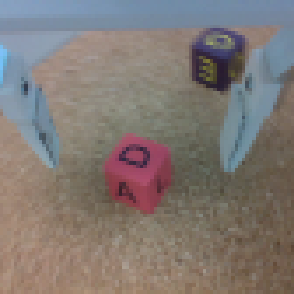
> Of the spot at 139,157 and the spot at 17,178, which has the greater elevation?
The spot at 139,157
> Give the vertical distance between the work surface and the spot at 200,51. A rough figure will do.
3 centimetres
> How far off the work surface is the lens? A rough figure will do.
22 centimetres
